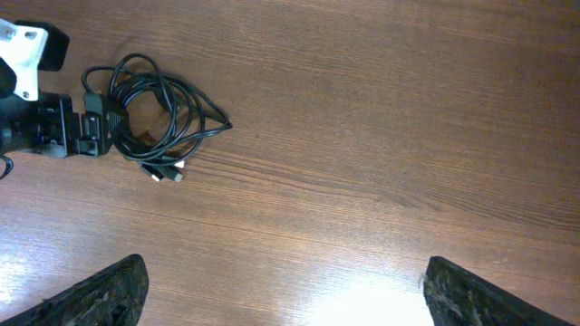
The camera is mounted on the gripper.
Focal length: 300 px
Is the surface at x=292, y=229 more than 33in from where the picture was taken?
No.
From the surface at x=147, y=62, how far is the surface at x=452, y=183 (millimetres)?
approx 488mm
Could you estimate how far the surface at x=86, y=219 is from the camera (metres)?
Depth: 0.409m.
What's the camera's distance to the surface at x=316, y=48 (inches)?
It's about 17.5in away.
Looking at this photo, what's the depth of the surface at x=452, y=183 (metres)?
Estimated at 0.439m.
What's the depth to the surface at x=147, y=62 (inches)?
Estimated at 16.9in.
